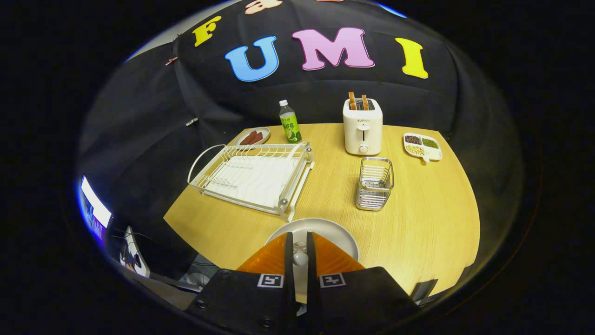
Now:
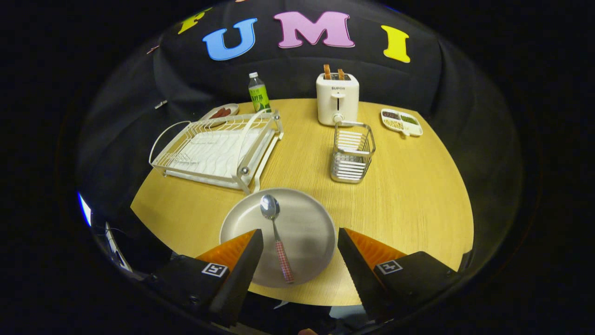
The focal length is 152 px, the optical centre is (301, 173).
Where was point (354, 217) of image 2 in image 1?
[373, 239]
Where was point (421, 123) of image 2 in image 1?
[442, 145]
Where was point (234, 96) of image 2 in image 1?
[263, 118]
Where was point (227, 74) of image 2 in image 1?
[256, 96]
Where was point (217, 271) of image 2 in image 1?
[275, 282]
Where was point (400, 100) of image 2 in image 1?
[421, 119]
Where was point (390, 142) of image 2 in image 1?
[410, 168]
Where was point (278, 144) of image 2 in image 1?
[310, 174]
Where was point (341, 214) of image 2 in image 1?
[362, 237]
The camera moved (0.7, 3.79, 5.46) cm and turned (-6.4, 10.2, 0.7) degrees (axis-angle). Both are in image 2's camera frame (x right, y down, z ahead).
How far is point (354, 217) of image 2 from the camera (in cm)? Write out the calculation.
Match in image 1: (373, 239)
Lens distortion: too large to triangulate
Depth ≈ 24.9 cm
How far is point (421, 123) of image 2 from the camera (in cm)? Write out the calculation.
Match in image 1: (442, 145)
Lens distortion: too large to triangulate
Depth ≈ 45.5 cm
